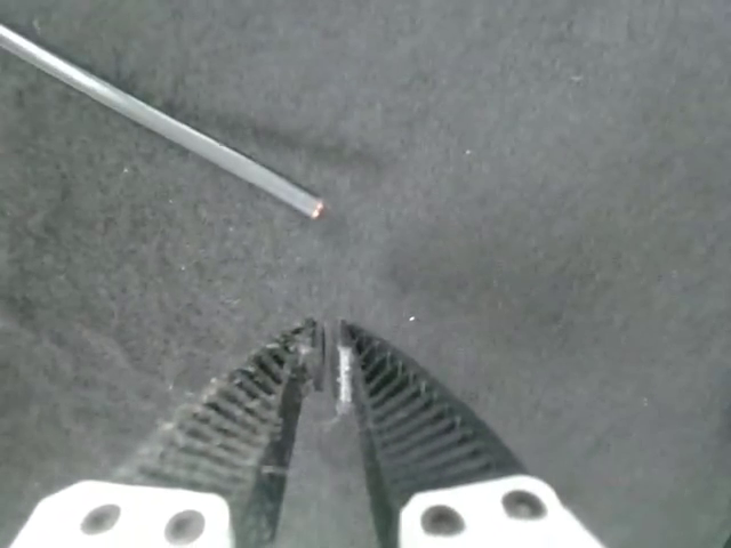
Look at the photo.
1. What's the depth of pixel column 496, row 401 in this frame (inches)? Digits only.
6.4
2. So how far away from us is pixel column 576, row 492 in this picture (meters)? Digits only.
0.175
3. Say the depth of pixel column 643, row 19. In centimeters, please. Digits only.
12.1
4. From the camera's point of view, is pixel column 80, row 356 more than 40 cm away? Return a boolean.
False
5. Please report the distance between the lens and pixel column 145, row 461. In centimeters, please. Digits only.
8.5
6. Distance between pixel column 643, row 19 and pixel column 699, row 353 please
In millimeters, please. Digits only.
96
